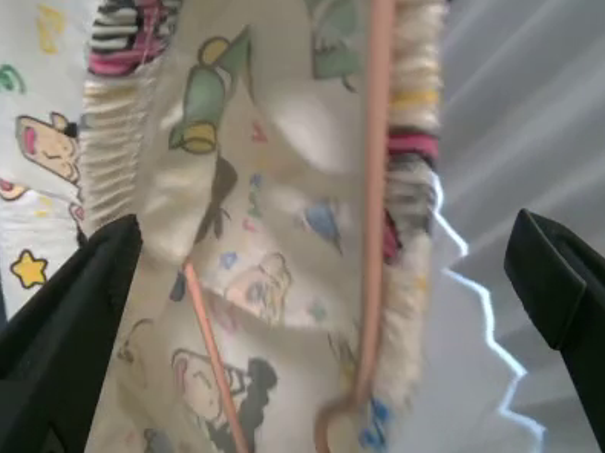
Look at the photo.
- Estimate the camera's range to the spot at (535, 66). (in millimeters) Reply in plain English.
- From the viewpoint of this photo, the spot at (535, 66) is 1260mm away.
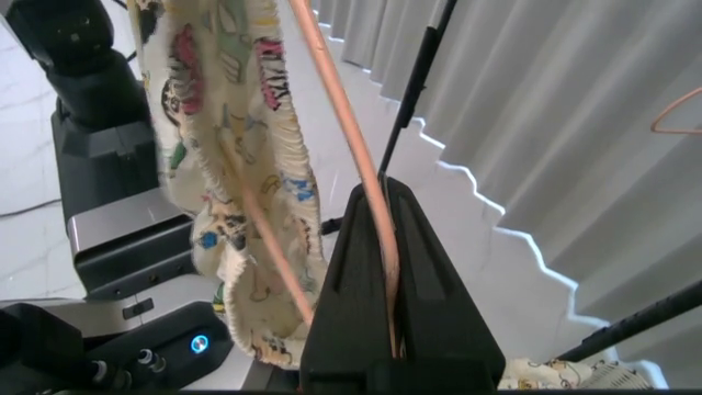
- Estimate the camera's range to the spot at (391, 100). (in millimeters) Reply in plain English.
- From the viewpoint of this photo, the spot at (391, 100) is 1938mm away.
